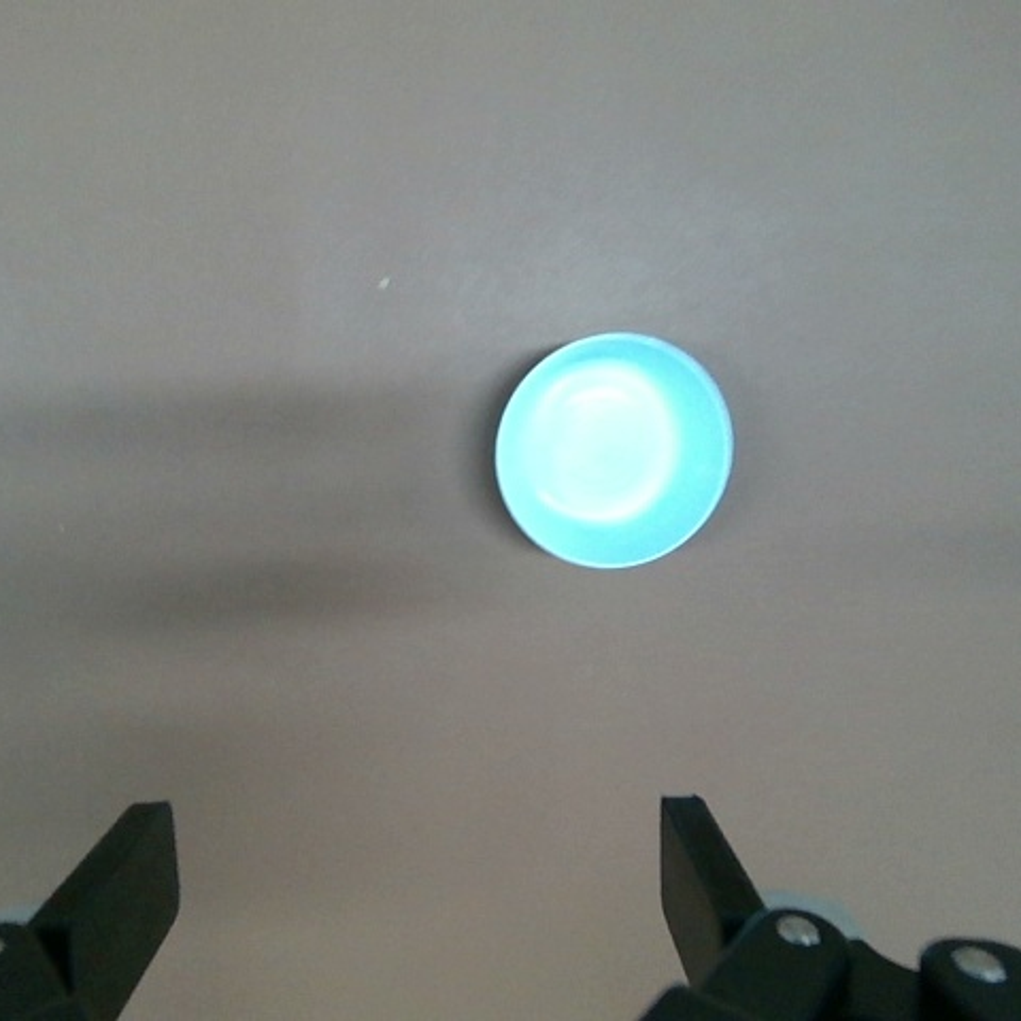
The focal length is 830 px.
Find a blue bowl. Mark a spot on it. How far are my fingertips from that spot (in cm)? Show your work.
Where the fingertips would meet: at (419, 813), depth ≈ 16.4 cm
Blue bowl: at (617, 426), depth ≈ 44.8 cm
Ahead = object depth − fingertip depth = 44.8 − 16.4 = 28.4 cm
Right of the fingertips ≈ 8.9 cm
Down from the fingertips ≈ -10.7 cm
Distance = √(ahead² + right² + down²) = √(28.4² + 8.9² + (-10.7)²) = 31.6 cm
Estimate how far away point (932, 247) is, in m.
0.439
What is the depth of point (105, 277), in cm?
42.8
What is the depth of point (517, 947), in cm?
51.2
